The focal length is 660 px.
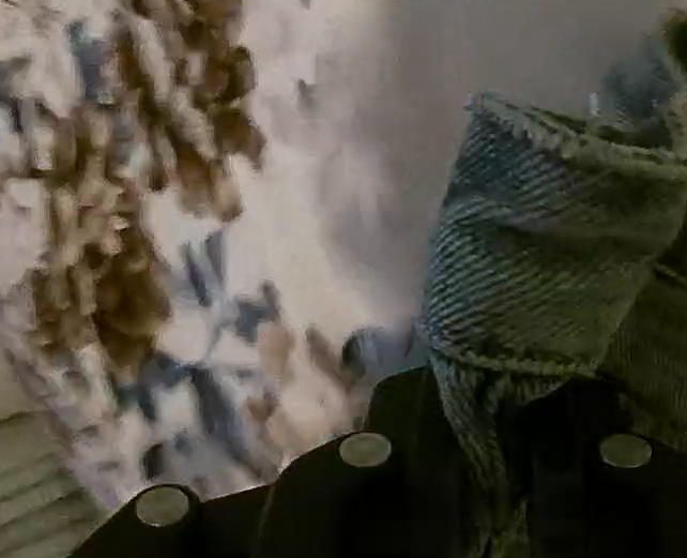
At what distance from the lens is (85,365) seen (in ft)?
1.48

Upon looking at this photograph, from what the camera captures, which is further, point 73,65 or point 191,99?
point 73,65

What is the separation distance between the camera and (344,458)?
0.268ft

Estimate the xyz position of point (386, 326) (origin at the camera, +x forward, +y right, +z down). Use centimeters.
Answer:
(22.9, 1.5, 1.6)

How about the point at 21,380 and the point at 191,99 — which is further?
the point at 21,380

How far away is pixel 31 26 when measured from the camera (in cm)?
40.9

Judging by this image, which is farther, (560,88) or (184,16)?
(184,16)

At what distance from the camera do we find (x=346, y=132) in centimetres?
22.0

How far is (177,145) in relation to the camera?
0.968 ft

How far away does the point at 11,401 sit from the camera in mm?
1203

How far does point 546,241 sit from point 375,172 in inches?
5.27

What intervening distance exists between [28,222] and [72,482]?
90.7cm

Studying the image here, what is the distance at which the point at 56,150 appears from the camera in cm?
40.5

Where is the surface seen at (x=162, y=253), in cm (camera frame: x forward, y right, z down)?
(32.8, -9.3, -1.0)

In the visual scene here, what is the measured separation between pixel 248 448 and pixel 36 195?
26.0cm

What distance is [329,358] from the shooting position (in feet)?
0.84

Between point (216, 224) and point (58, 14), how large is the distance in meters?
0.21

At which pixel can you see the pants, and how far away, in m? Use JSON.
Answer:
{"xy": [562, 238], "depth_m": 0.085}
